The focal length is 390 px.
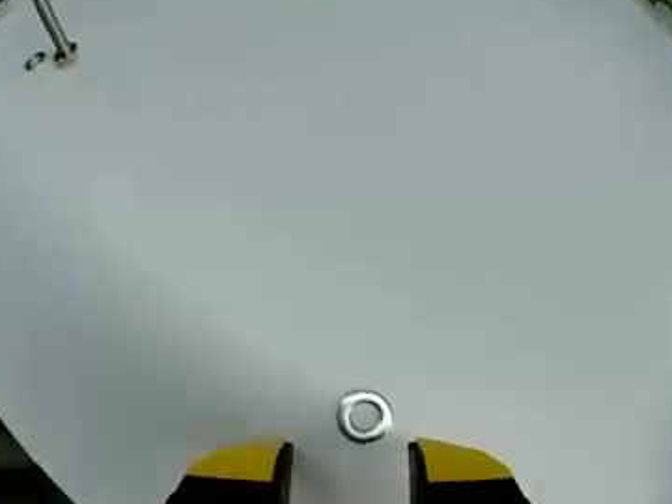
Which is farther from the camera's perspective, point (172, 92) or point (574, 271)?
point (172, 92)

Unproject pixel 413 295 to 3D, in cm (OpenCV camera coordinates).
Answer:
(3.1, 1.7, 15.3)

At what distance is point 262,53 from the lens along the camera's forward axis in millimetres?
204

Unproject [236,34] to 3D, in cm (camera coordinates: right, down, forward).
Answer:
(-6.1, -13.5, 21.1)

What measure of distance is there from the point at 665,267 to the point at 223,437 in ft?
0.783

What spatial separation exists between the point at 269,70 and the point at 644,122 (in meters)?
0.261

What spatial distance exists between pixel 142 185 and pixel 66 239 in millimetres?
46

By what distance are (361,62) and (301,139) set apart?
0.216 ft

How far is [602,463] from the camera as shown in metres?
0.127

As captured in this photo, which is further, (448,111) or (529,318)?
(448,111)

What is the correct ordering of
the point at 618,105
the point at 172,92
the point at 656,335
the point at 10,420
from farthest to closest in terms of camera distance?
the point at 618,105
the point at 172,92
the point at 656,335
the point at 10,420

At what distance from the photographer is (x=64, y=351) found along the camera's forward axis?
0.443ft

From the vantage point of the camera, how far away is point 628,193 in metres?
0.183

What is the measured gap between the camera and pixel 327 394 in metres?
0.137

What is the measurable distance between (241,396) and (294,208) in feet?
0.261

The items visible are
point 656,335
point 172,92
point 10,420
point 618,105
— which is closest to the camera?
point 10,420

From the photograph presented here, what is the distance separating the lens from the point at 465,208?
0.170 m

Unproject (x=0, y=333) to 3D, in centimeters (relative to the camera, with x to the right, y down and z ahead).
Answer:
(-16.0, 3.7, 13.5)

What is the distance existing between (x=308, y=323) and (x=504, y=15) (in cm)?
26.5

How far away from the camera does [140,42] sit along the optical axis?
0.210 m

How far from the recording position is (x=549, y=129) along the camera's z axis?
0.639ft

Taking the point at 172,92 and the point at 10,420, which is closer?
the point at 10,420

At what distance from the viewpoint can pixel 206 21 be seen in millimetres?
218
